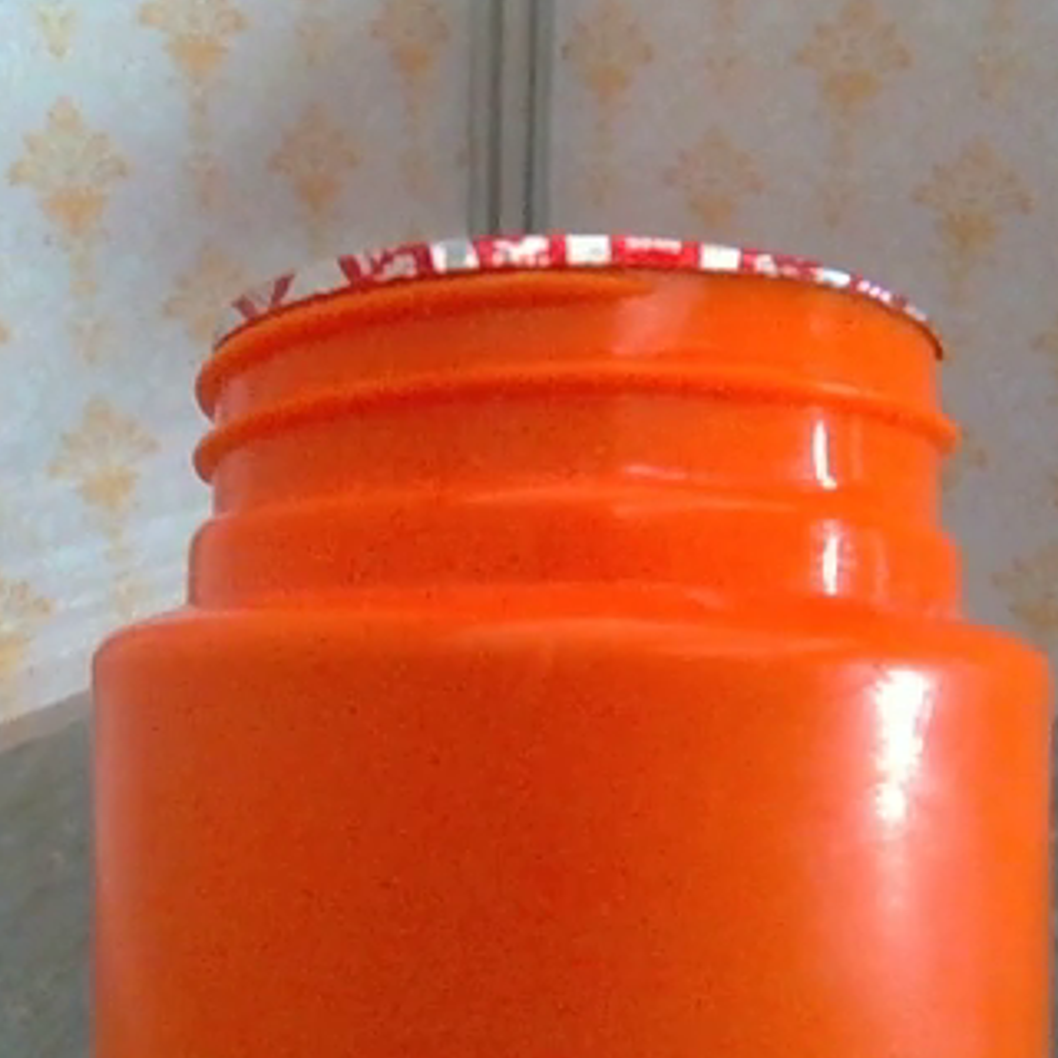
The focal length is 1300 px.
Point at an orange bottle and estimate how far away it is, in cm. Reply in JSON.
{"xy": [576, 775], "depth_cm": 4.8}
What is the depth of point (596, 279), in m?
0.055
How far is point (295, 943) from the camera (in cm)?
5.1
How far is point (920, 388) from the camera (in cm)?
6.4
